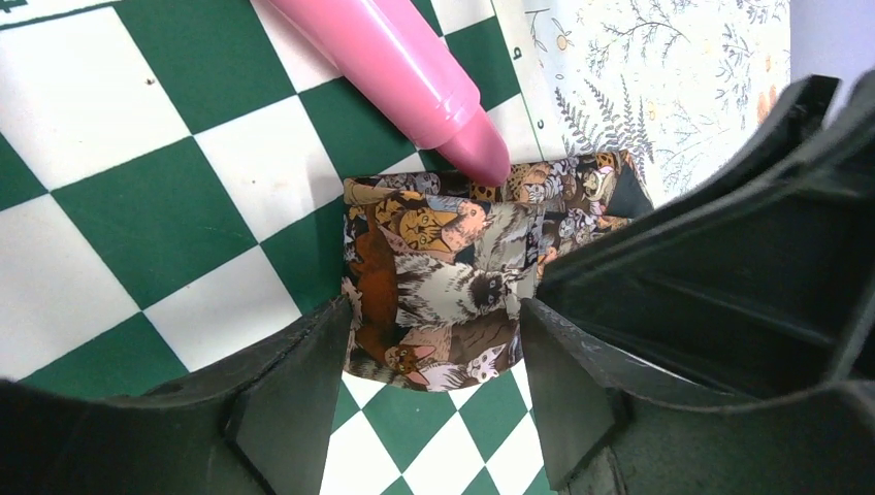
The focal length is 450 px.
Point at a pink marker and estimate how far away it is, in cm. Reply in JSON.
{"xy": [371, 35], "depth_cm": 13.5}
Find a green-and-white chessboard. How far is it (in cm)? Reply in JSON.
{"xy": [187, 129], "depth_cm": 12.9}
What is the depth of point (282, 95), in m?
0.146
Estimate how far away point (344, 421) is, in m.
0.165
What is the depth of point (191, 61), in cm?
12.8
